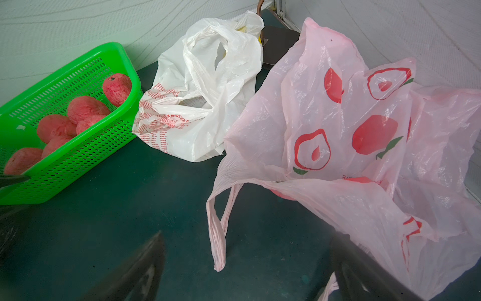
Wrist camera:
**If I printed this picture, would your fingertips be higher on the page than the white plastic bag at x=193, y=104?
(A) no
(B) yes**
(A)

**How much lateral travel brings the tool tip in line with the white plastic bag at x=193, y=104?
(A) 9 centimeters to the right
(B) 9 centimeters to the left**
(B)

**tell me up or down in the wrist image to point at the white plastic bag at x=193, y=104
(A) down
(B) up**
(B)

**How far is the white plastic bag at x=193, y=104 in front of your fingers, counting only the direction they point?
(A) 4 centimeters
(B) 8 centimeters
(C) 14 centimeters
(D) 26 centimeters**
(D)

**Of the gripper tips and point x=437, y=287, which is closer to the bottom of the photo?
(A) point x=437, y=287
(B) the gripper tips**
(A)

